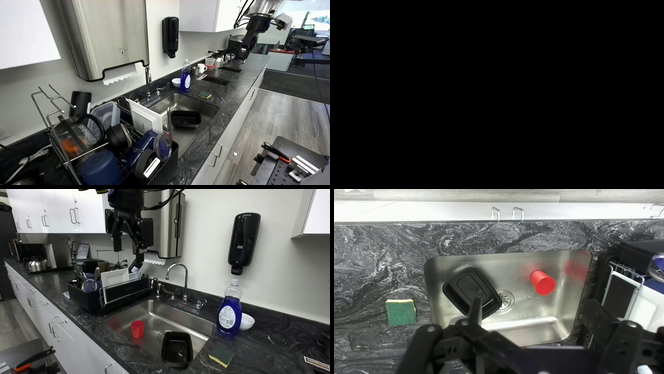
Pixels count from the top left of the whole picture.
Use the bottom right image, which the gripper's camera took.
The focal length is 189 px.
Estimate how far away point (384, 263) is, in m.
0.482
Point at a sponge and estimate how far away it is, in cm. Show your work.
Pixel: (401, 313)
Edge pixels: (387, 312), (415, 311)
Apparent span = sqrt((415 - 387)^2 + (312 - 311)^2) = 28 px
True span: about 7.7 cm
Distance = focal length * true span / apparent span = 189 * 7.7 / 28 = 52.0 cm
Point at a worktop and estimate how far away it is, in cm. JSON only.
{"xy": [362, 260], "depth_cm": 46.9}
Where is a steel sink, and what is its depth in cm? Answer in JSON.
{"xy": [514, 268], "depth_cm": 72.1}
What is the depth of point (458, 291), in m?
0.709
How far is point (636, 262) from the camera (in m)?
0.528
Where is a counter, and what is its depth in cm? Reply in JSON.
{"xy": [385, 260], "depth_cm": 47.9}
